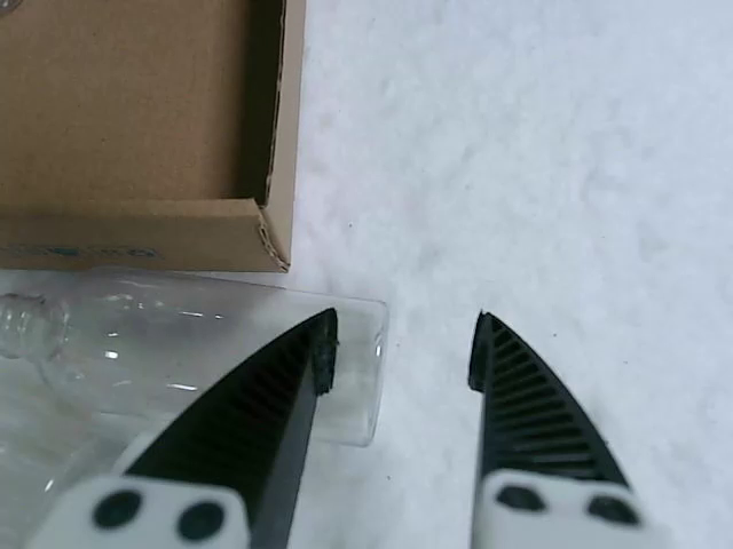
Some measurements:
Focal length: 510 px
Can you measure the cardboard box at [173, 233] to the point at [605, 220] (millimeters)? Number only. 146
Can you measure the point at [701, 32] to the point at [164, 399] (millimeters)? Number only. 254
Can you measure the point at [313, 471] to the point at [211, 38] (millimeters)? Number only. 170
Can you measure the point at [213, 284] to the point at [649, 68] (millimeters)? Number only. 191
